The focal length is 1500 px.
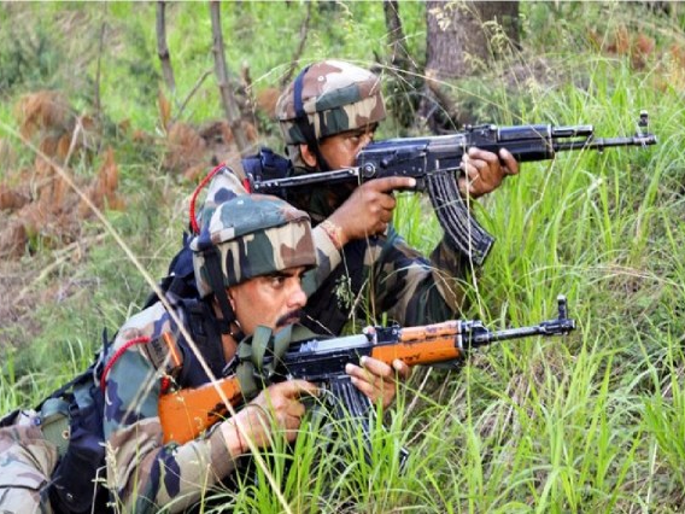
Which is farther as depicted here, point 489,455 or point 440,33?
point 440,33

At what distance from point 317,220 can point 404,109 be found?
2.78 meters

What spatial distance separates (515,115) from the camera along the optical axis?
19.8 feet

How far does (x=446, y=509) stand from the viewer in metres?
4.47

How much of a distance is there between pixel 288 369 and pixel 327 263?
874 mm

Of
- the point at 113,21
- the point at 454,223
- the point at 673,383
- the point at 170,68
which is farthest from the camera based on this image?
the point at 113,21

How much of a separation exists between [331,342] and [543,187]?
1.29 m

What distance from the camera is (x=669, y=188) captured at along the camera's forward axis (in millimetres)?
5663

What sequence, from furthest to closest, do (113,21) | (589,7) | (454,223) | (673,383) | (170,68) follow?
(113,21), (170,68), (589,7), (454,223), (673,383)

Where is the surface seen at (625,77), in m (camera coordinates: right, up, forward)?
(1.16, 0.73, 6.15)

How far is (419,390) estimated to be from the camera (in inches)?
195

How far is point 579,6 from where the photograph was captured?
25.5ft

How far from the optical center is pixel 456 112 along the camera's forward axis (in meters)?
7.51

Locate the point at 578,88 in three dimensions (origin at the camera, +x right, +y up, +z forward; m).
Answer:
(1.00, 0.72, 6.40)

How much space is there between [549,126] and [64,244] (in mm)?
4363

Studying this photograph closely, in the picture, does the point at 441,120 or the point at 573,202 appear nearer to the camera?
the point at 573,202

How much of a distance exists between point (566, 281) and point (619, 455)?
894 millimetres

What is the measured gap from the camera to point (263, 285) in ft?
15.6

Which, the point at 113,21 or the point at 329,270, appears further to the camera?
the point at 113,21

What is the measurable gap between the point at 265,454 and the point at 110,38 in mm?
8170

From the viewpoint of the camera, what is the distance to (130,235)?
782 centimetres

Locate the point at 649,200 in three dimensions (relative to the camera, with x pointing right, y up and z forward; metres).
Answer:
(1.12, 0.21, 5.51)

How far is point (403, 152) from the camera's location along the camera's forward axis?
17.7ft
